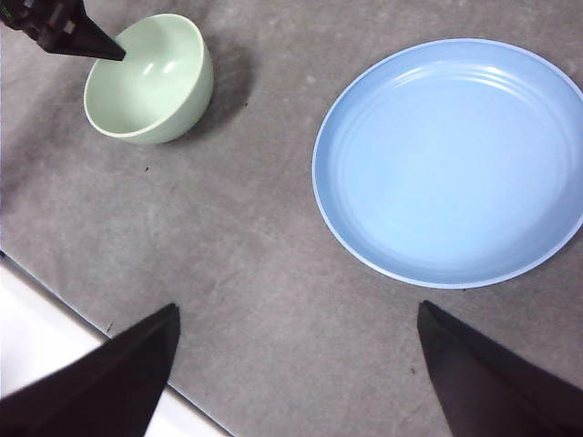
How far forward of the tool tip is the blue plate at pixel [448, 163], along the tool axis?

214 mm

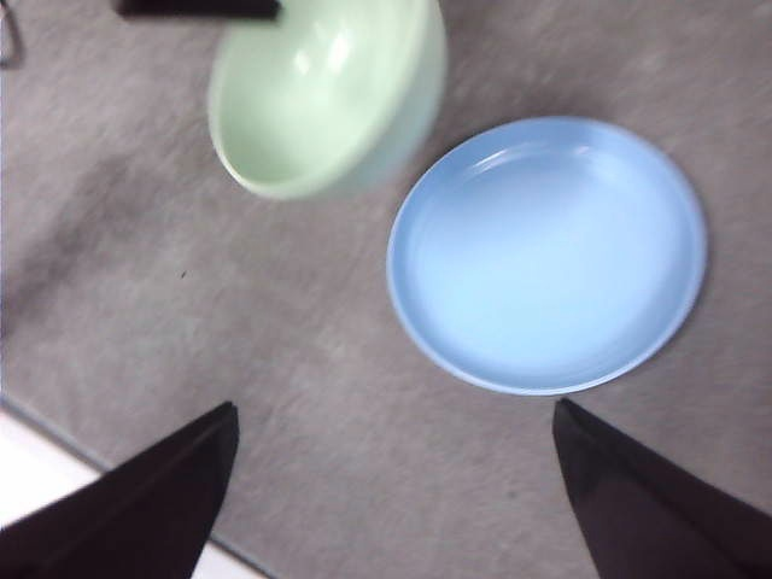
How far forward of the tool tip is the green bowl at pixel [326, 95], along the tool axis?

256 mm

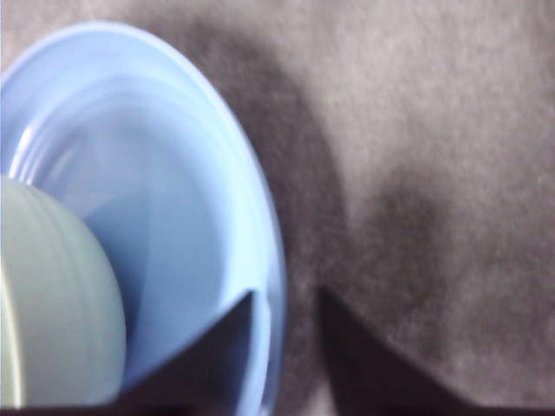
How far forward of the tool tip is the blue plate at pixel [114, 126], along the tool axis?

67 mm

